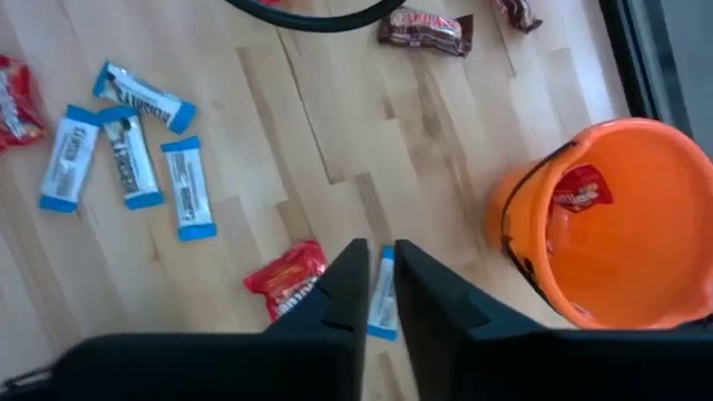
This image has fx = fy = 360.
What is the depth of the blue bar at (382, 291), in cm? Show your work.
Physical size ~ 9.0 cm
Opposite edges: (382, 247), (382, 336)
Apparent size = 336 - 247 = 89 px
Depth = focal length * physical size / apparent size = 360 * 9.0 / 89 = 36.4 cm
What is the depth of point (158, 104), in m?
0.32
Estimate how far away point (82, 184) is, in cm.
32.9
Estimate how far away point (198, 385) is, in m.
0.04
